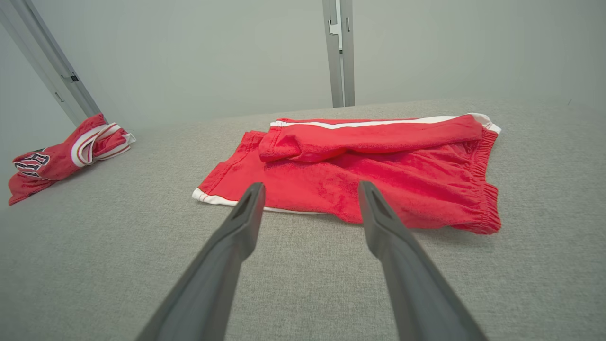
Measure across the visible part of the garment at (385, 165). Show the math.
True size ~ 32.0 cm
Edges: (234, 153), (484, 174)
Apparent size = sqrt((484 - 234)**2 + (174 - 153)**2) = 251 px
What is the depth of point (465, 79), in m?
0.674
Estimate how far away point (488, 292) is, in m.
0.170
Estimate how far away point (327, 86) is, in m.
0.758
